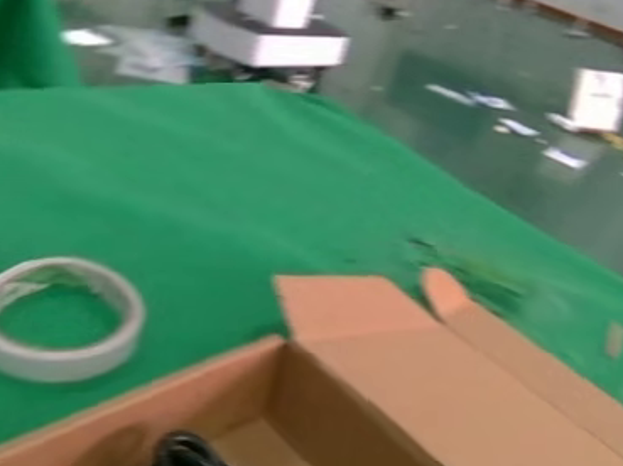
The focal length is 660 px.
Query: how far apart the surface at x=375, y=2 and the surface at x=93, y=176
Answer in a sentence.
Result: The straight-line distance between the surface at x=375, y=2 and the surface at x=93, y=176 is 556.2 cm.
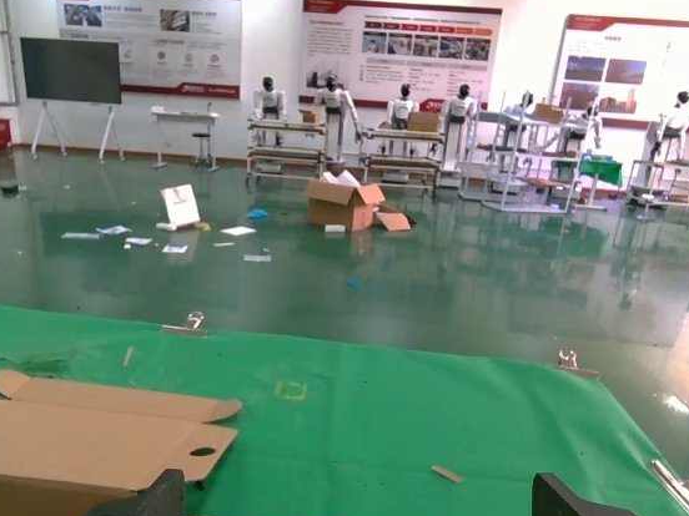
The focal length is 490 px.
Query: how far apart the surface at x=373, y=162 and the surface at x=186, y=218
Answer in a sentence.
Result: The straight-line distance between the surface at x=373, y=162 and the surface at x=186, y=218 is 236.5 cm.
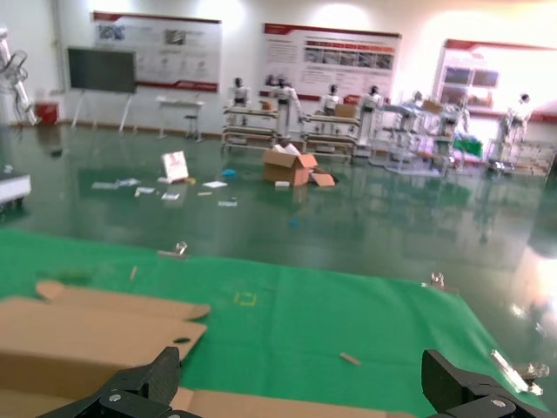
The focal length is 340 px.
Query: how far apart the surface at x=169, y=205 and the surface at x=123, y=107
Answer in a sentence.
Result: The straight-line distance between the surface at x=169, y=205 and the surface at x=123, y=107 is 372.8 cm.
